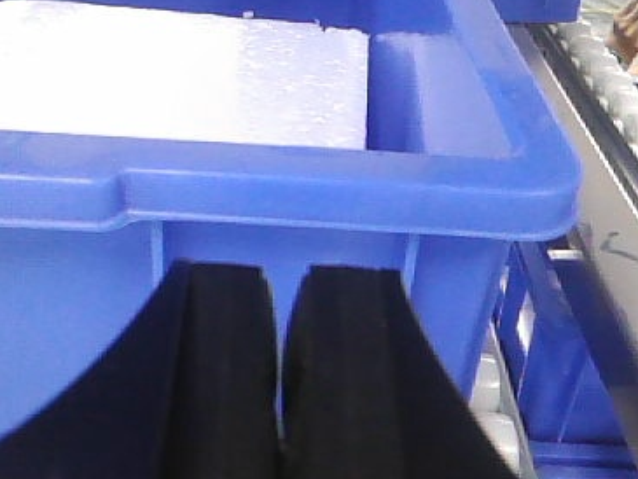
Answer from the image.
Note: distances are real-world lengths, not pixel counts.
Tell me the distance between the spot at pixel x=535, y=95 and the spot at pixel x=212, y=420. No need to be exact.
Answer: 19 cm
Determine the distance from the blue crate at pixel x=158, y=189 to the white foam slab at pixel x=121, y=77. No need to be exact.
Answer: 26 cm
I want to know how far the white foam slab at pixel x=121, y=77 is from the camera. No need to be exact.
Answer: 44 cm
